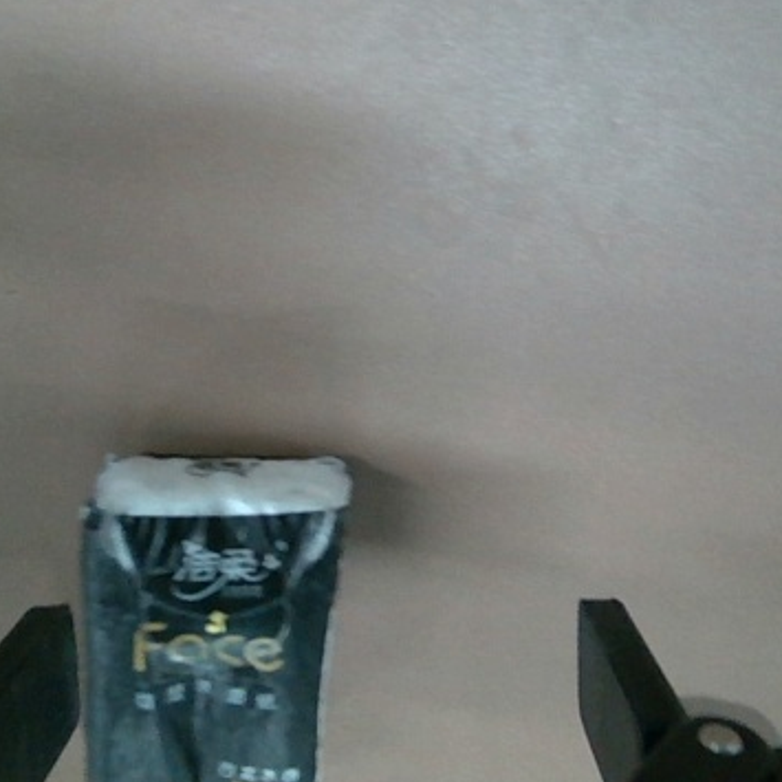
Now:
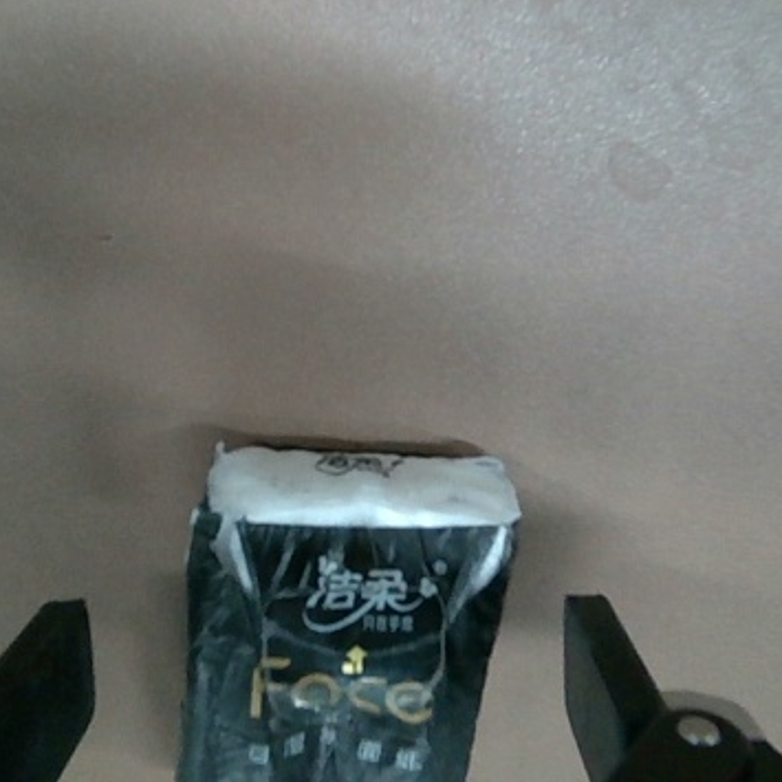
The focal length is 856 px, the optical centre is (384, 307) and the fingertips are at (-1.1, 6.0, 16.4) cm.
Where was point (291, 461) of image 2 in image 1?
[167, 466]
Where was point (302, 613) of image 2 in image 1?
[170, 586]
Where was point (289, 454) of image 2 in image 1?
[166, 461]
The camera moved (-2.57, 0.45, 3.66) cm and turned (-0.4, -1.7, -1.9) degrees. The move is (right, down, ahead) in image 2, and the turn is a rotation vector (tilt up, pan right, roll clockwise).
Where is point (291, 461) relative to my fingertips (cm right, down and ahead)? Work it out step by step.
Same point in image 1: (167, 466)
Lens distortion: small
Corrected for the turn = (167, 466) rotated by (0.4, 1.7, 1.9) degrees = (189, 452)
Shift in x = 189 - 291 = -102 px
Pixels from centre = 189 - 384 = -195 px
Depth = (focal length * move right - pixels from centre * move ahead) / shift = (856 * (-2.57) - (-195) * 3.66) / (-102) = (-2199.92 - (-713.7)) / (-102) = -1486.22 / (-102) = 14.6 cm
Right of the camera = (x - centre x) * depth / focal length = (291 - 384) * 14.6 / 856 = -1.6 cm
Down from the camera = (y - centre y) * depth / focal length = (461 - 307) * 14.6 / 856 = 2.6 cm
Offset = (right, down, depth) - fingertips = (-1.6, 2.6, 14.6) - (-1.1, 6.0, 16.4) = (-0.5, -3.4, -1.8) cm
Between the fingers? no
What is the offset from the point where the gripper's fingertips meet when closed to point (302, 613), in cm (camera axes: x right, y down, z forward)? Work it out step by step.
Same point in image 1: (170, 586)
Lens distortion: small
Corrected for the turn = (170, 586) rotated by (0.4, 1.7, 1.9) degrees = (188, 571)
Shift in x = 188 - 302 = -114 px
Pixels from centre = 188 - 384 = -196 px
Depth = (focal length * move right - pixels from centre * move ahead) / shift = (856 * (-2.57) - (-196) * 3.66) / (-114) = (-2199.92 - (-717.36)) / (-114) = -1482.56 / (-114) = 13.0 cm
Right of the camera = (x - centre x) * depth / focal length = (302 - 384) * 13.0 / 856 = -1.2 cm
Down from the camera = (y - centre y) * depth / focal length = (613 - 307) * 13.0 / 856 = 4.6 cm
Offset = (right, down, depth) - fingertips = (-1.2, 4.6, 13.0) - (-1.1, 6.0, 16.4) = (-0.1, -1.4, -3.4) cm
Between the fingers? maybe
